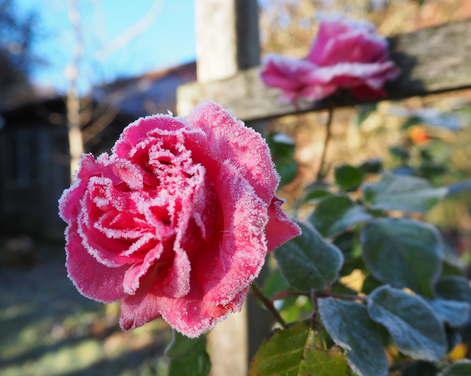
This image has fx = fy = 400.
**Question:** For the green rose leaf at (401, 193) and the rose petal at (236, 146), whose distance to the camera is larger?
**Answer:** The green rose leaf

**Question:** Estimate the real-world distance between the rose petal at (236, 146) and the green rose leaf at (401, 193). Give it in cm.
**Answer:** 15.8 centimeters

